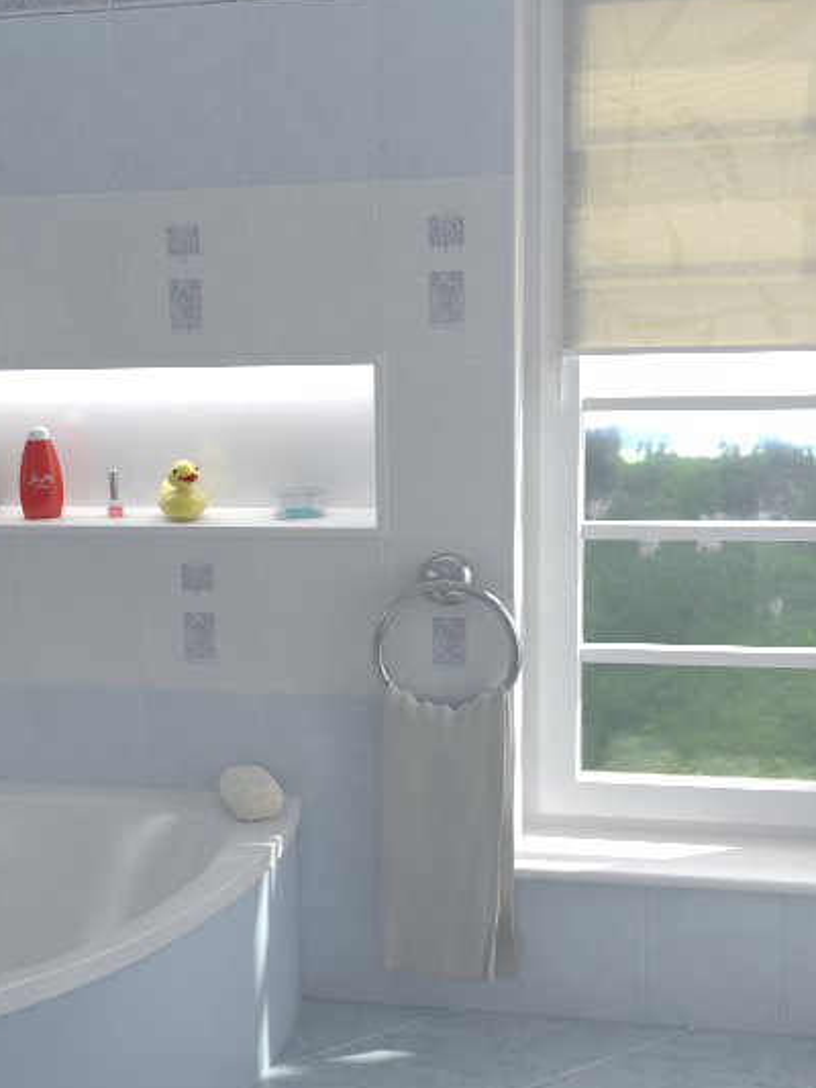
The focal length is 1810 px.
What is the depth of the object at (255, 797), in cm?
362.2
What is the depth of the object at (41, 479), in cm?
377.1
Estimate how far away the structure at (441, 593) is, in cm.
351.9
